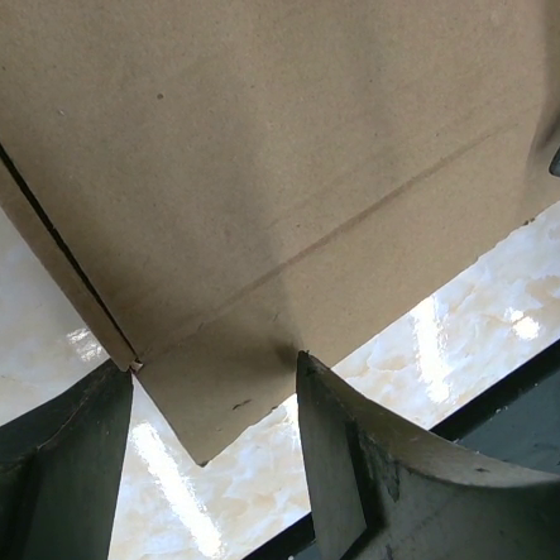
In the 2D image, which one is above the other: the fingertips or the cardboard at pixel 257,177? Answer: the cardboard at pixel 257,177
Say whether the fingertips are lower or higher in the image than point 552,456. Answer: higher
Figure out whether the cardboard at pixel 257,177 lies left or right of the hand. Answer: right
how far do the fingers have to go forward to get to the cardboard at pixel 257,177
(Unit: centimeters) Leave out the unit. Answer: 1.5
